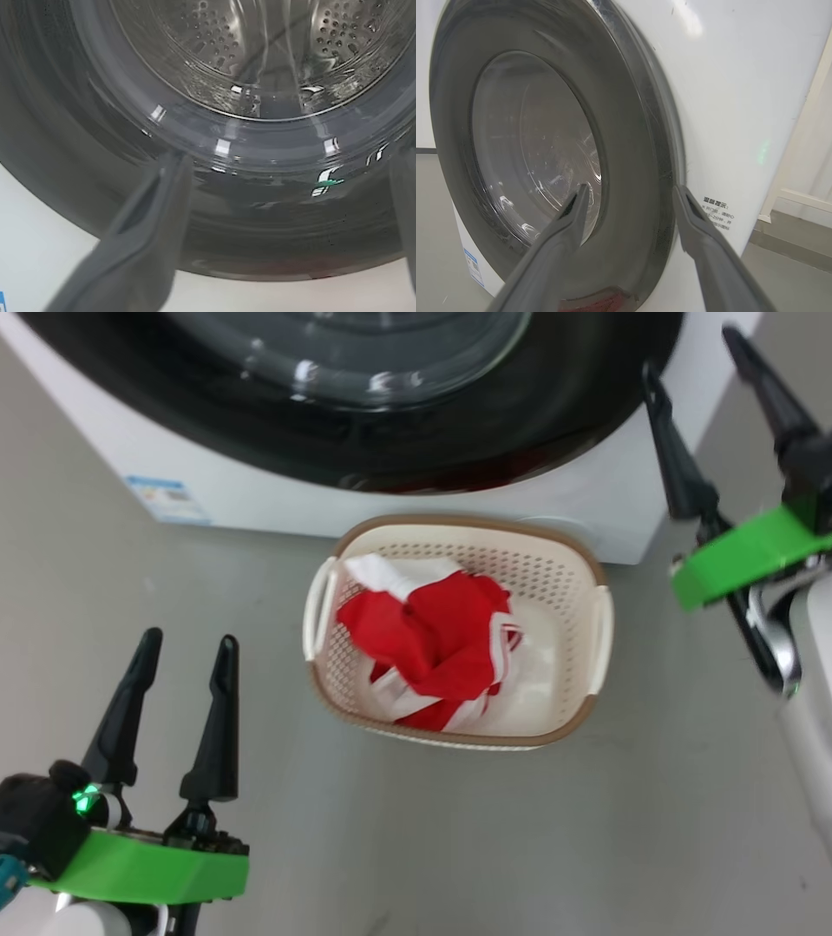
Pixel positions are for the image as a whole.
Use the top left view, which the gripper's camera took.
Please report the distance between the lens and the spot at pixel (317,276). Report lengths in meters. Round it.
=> 0.45 meters.
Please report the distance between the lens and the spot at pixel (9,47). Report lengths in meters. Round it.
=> 0.37 meters.
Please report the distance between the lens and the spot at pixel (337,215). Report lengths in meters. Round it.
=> 0.42 meters.
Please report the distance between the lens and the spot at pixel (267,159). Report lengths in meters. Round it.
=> 0.45 meters.
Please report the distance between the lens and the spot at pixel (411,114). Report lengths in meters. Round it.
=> 0.40 meters.
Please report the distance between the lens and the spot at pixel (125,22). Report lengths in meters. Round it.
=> 0.40 meters.
